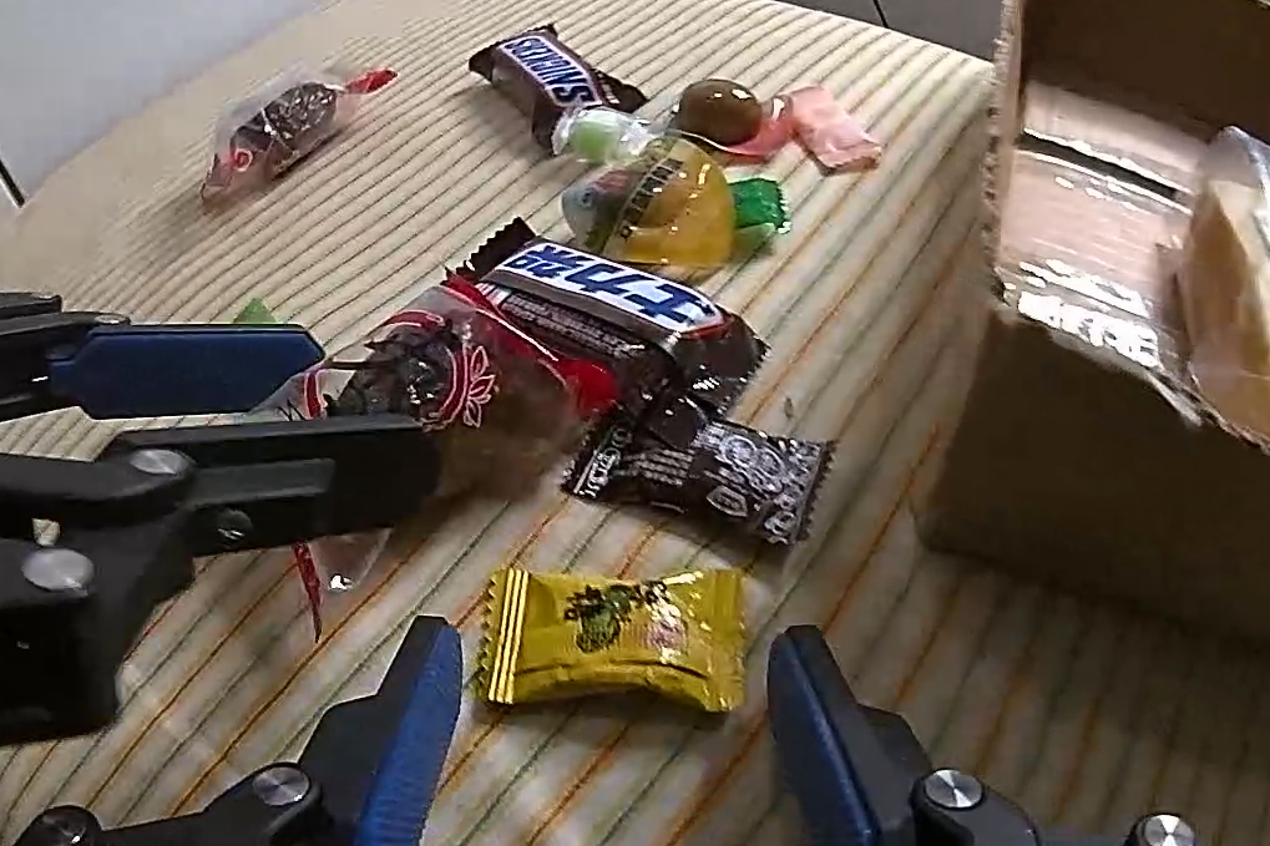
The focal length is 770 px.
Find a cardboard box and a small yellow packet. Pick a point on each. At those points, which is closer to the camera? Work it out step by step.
Cardboard box: pixel (1076, 471), depth ≈ 10.7 cm
Small yellow packet: pixel (556, 634), depth ≈ 13.3 cm
Depths: 10.7 < 13.3
Closer to the camera: cardboard box
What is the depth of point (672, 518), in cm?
15.2
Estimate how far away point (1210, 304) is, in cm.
14.5
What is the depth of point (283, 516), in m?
0.099
